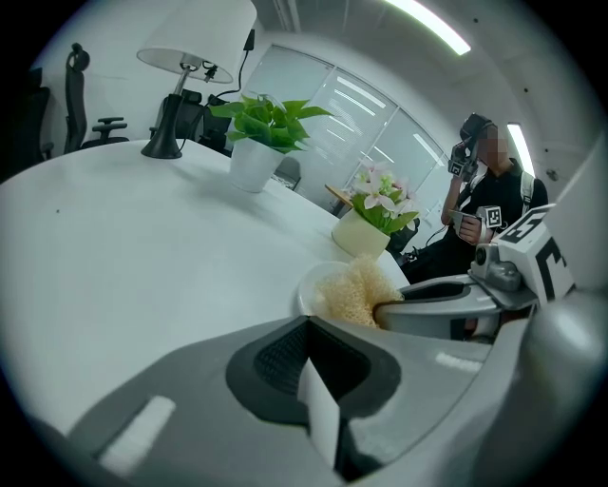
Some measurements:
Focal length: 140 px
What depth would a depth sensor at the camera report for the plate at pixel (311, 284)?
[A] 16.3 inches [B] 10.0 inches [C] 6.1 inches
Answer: C
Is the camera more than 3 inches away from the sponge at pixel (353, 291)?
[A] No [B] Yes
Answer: B
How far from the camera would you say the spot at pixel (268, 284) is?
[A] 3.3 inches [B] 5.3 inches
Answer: B
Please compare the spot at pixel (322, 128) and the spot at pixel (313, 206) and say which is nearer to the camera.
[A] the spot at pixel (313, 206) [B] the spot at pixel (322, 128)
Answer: A
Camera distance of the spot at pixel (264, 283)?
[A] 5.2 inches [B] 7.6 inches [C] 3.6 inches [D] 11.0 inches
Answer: A
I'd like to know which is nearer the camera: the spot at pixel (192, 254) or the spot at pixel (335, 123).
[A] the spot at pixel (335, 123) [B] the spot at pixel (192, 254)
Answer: B
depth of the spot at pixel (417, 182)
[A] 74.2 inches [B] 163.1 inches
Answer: A
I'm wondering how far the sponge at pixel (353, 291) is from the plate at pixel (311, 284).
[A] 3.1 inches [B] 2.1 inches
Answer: B
